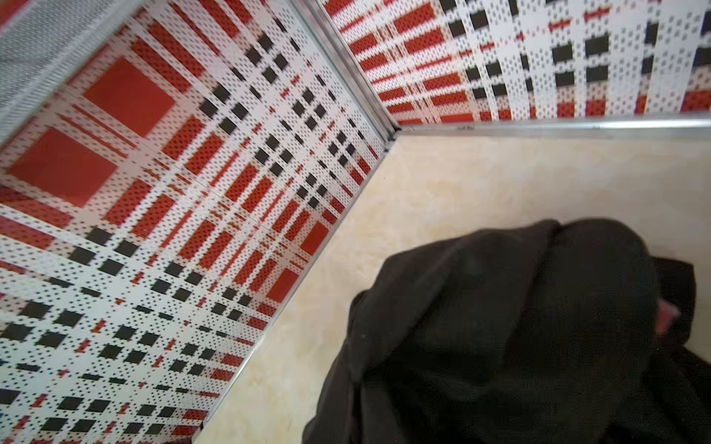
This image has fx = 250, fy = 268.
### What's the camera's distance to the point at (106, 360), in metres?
0.381

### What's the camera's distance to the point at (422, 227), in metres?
0.362

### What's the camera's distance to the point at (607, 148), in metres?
0.270

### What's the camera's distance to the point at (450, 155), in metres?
0.405

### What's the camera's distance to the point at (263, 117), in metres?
0.439

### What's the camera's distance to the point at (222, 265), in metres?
0.451

